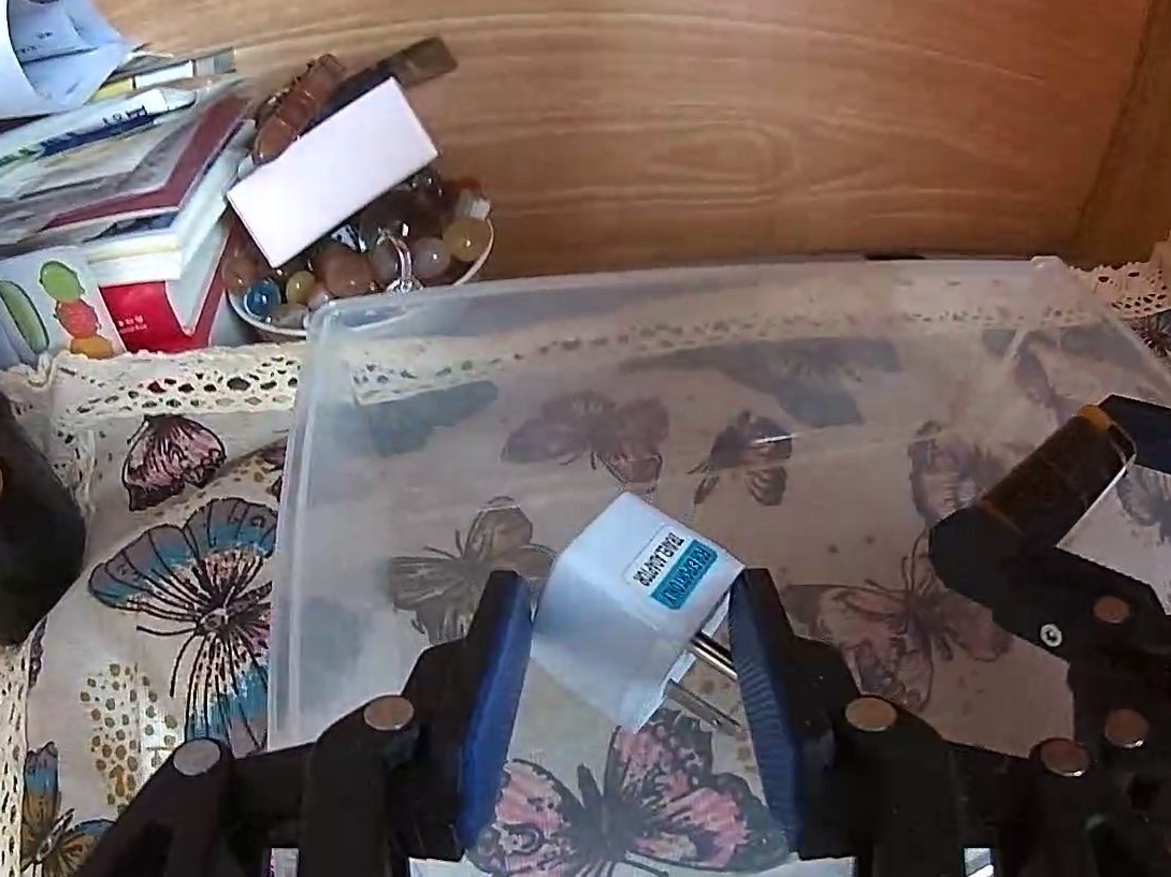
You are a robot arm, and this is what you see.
> Find a white plug adapter and give the pixel.
(634,605)
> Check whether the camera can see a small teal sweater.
no
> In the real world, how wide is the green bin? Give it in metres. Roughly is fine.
I can't find the green bin in this picture.
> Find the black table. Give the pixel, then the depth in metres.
I don't see the black table anywhere in the frame.
